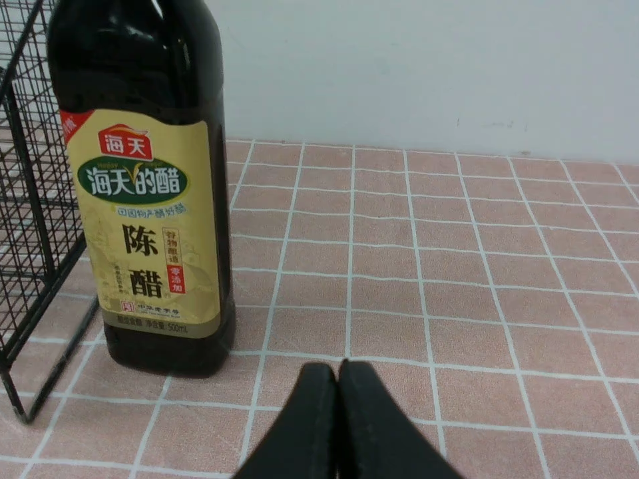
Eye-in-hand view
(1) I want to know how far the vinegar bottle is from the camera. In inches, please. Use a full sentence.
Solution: Measured from the camera, the vinegar bottle is 9.9 inches away.
